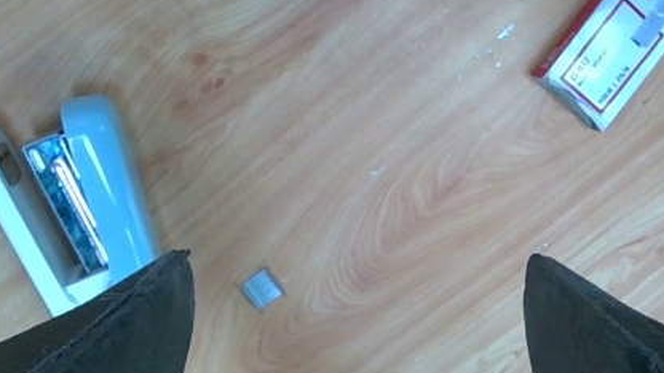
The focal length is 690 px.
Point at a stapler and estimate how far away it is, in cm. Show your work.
Position in the image: (56, 184)
Edges: (4, 230), (132, 165)
Span in the image = sqrt((132 - 4)^2 + (230 - 165)^2) = 144 px
Real span ≈ 4.9 cm
Distance from the camera = focal length * real span / span in the image = 690 * 4.9 / 144 = 23.5 cm
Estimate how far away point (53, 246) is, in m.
0.248
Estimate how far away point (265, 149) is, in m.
0.280
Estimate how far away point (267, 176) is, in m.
0.284
